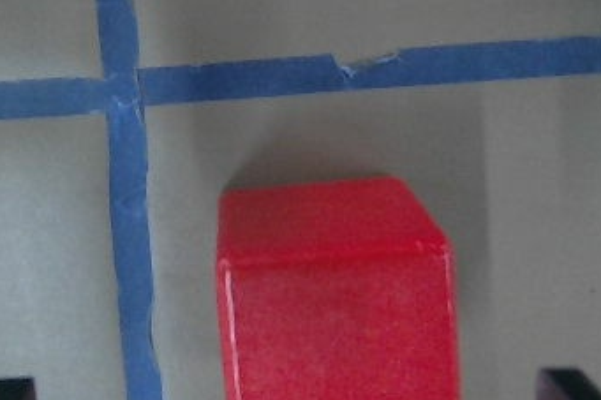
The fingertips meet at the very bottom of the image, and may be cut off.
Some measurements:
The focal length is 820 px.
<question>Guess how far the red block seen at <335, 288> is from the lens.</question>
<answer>about 16.8 cm</answer>
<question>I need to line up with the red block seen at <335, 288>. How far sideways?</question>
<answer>right: 1.2 cm</answer>
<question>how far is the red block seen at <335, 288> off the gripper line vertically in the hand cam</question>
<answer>up: 1.7 cm</answer>
